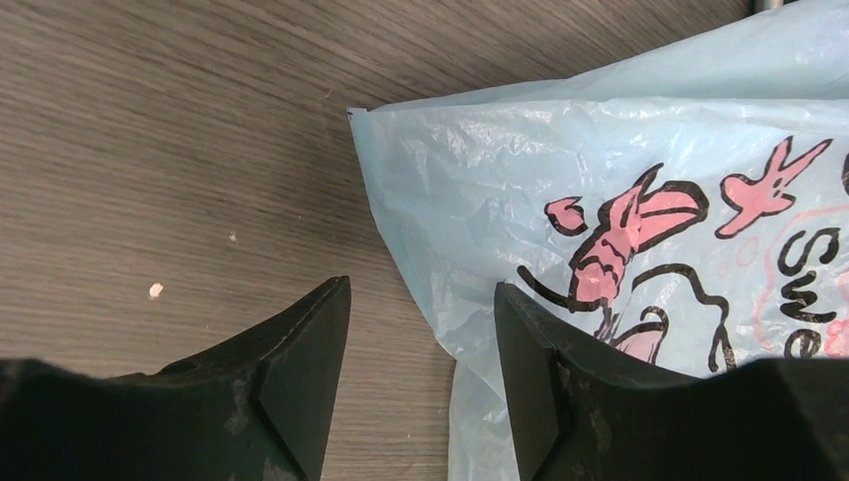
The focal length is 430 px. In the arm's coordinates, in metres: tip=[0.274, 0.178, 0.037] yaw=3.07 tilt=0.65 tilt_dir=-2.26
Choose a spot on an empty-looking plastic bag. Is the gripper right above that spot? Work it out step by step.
Empty-looking plastic bag: at (629, 187)
Where the gripper would land: (398, 269)
Offset right in the picture ≈ 0.096 m
Offset up in the picture ≈ 0.027 m
Picture right, in the arm's axes = (cos(yaw), sin(yaw)) = (cos(3.07), sin(3.07)) = (-0.997, 0.072)
Picture up, in the arm's axes = (-sin(yaw), cos(yaw)) = (-0.072, -0.997)
Move = offset right × picture right + offset up × picture up = 0.096 × (-0.997, 0.072) + 0.027 × (-0.072, -0.997) = (-0.098, -0.020) m
Target = tip + move = (0.274, 0.178) + (-0.098, -0.020) = (0.176, 0.158) m
Distance to move = √((-0.098)² + (-0.020)²) = 0.100 m
Lined up (within 0.02 m)? 0.100 ≥ 0.02, so no
